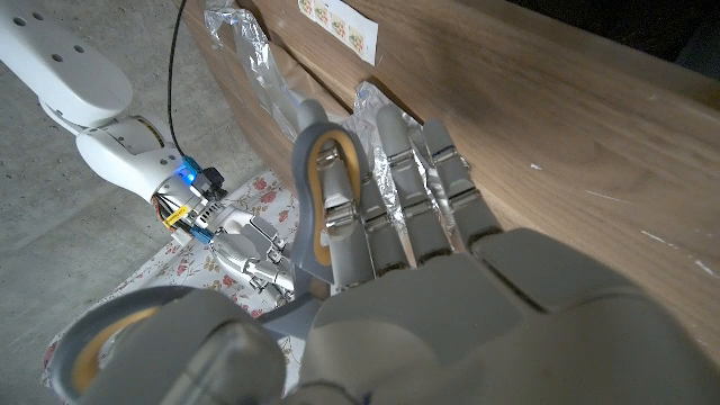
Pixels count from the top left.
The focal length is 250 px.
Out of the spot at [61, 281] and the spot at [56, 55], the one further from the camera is the spot at [61, 281].
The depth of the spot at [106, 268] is 38 inches.
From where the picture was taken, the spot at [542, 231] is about 8 inches away.
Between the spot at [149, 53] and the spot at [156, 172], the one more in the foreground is the spot at [156, 172].
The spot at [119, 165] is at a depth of 12 inches.
